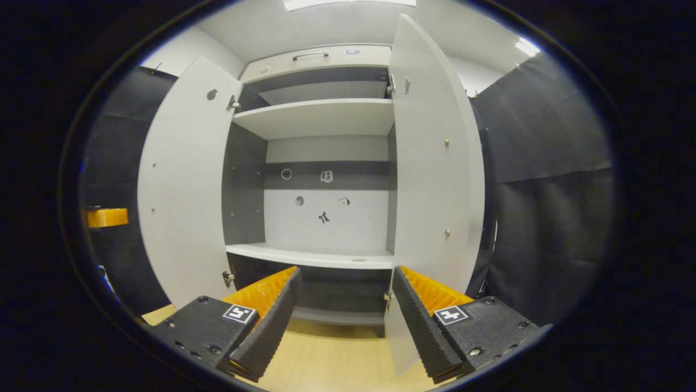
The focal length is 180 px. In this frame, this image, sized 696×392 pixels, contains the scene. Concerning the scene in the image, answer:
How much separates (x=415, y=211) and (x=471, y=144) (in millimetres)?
164

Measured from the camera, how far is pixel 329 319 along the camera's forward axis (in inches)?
17.19

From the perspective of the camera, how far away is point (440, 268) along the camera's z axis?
0.502 ft

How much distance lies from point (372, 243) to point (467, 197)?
552 millimetres

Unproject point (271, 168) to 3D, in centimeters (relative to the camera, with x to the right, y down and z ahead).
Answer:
(-30.7, -12.6, 67.0)

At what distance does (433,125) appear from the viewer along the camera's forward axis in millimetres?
181

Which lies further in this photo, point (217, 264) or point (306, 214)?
point (306, 214)

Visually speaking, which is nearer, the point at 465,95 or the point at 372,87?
the point at 465,95

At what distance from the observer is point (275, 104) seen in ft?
1.946

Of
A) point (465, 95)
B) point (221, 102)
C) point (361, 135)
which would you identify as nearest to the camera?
point (465, 95)

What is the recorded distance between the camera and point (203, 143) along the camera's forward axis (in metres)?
0.327

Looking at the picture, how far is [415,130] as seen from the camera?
25.5 centimetres

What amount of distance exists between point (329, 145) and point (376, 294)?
2.154 ft

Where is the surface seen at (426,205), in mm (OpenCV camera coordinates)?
(103, 14, 218)

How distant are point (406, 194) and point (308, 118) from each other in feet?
1.235

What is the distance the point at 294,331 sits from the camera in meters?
0.458

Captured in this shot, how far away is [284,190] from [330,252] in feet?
1.045

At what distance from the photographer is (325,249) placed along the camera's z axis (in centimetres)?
64.7

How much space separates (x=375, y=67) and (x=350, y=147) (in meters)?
0.340

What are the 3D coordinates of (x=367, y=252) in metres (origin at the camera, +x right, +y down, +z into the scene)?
(0.066, 0.219, 0.580)

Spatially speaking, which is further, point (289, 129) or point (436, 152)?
point (289, 129)

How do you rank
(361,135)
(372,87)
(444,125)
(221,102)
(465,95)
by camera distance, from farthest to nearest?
(361,135)
(372,87)
(221,102)
(444,125)
(465,95)

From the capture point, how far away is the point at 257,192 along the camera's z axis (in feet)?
2.028
